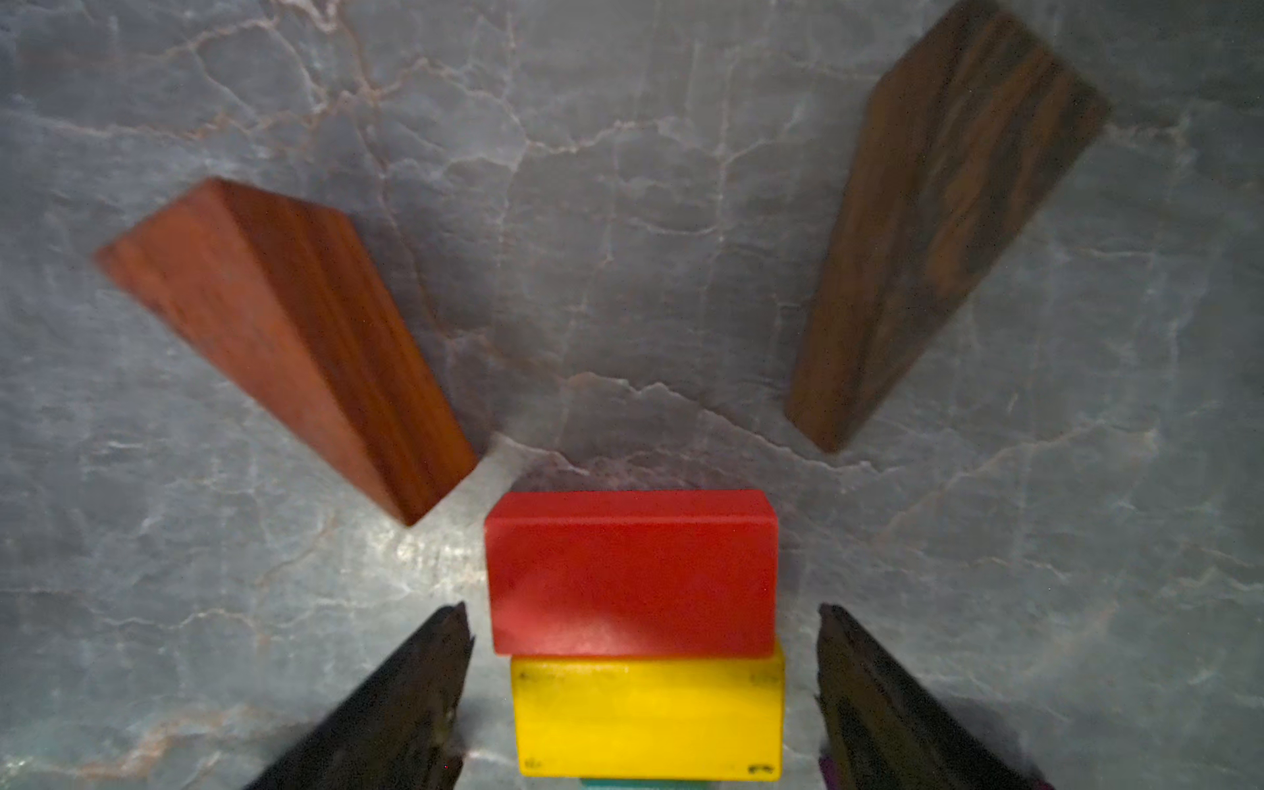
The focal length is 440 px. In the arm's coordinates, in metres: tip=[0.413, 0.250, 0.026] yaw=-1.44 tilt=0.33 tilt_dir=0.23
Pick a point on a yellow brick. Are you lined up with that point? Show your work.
Yellow brick: at (612, 717)
Spot straight below the gripper: (634, 640)
Gap right in the image ≈ -0.004 m
Gap up in the image ≈ -0.016 m
Image right, in the arm's axes = (cos(yaw), sin(yaw)) = (cos(-1.44), sin(-1.44)) = (0.130, -0.991)
Image up, in the arm's axes = (-sin(yaw), cos(yaw)) = (0.991, 0.130)
Move = gap right · image right + gap up · image up = -0.004 · (0.130, -0.991) + (-0.016) · (0.991, 0.130) = (-0.016, 0.002) m
Target = tip + move = (0.413, 0.250) + (-0.016, 0.002) = (0.397, 0.252) m
Length of the move = √((-0.016)² + 0.002²) = 0.016 m
Lined up (within 0.02 m)? 0.016 < 0.02, so yes
